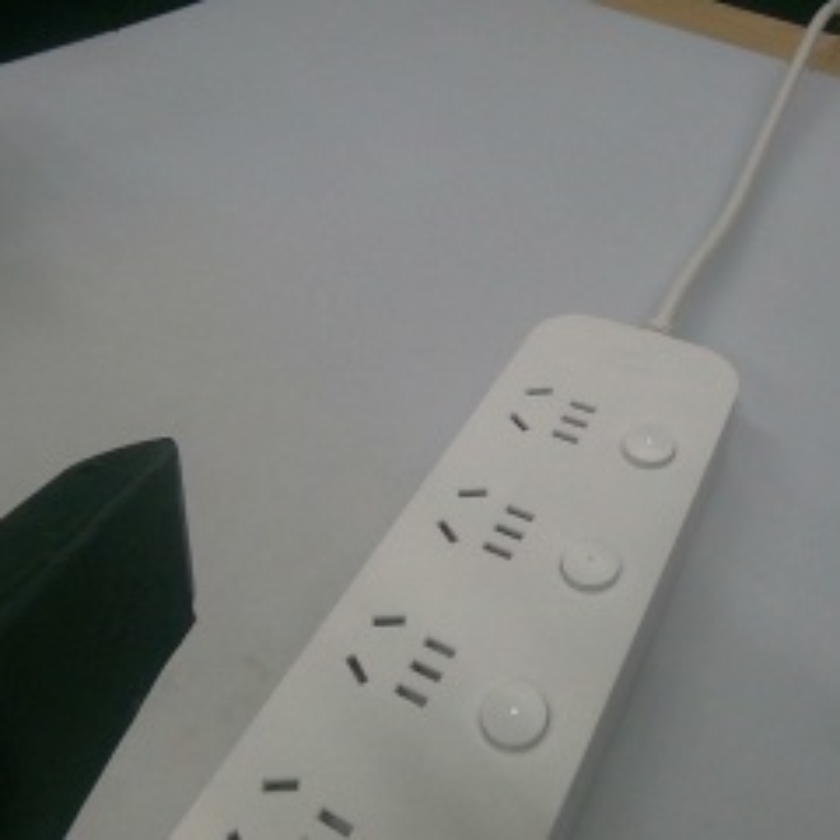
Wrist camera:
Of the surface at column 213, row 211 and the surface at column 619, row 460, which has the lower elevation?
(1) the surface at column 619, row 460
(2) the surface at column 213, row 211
2

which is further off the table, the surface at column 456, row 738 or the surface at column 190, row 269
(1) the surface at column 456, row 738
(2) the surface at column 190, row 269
1

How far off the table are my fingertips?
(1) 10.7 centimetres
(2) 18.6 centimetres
1

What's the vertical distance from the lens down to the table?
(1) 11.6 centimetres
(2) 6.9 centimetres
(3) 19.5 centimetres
3

